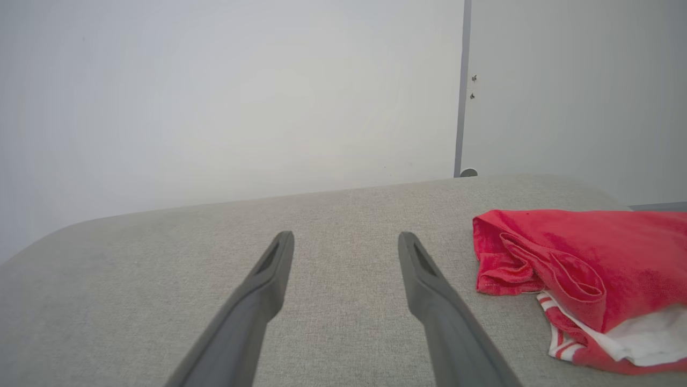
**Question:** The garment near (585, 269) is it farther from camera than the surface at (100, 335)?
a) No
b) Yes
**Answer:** a

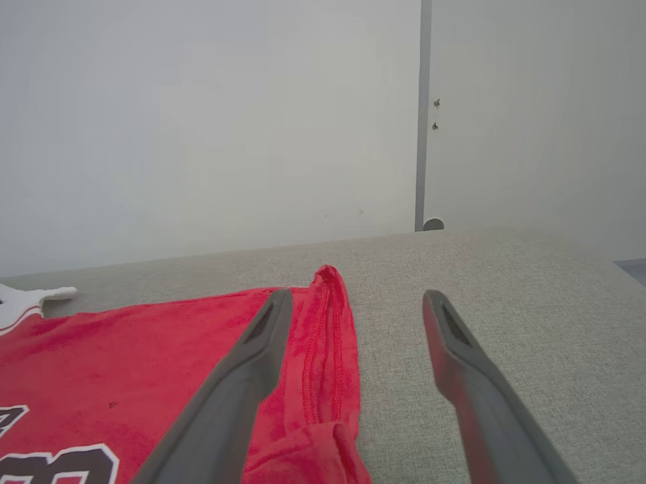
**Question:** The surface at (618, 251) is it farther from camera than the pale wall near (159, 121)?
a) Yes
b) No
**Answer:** a

